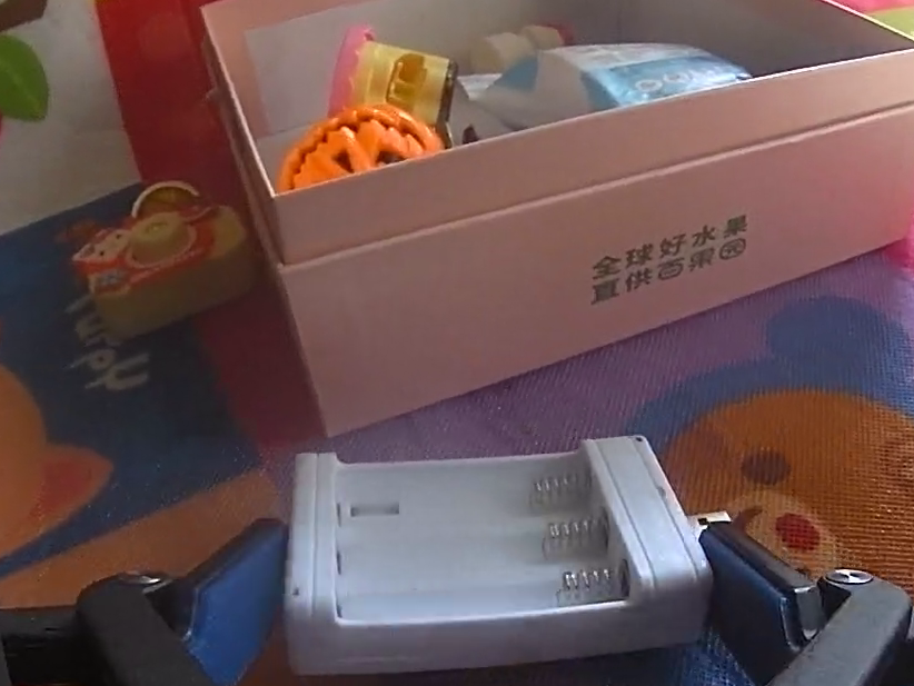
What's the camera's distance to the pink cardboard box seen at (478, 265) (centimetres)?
It's 19.0 centimetres away.
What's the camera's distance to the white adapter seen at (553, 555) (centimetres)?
It's 14.8 centimetres away.
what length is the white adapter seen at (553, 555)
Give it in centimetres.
7.1 centimetres end to end.
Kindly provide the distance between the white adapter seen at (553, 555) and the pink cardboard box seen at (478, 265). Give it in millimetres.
The distance is about 71 millimetres.
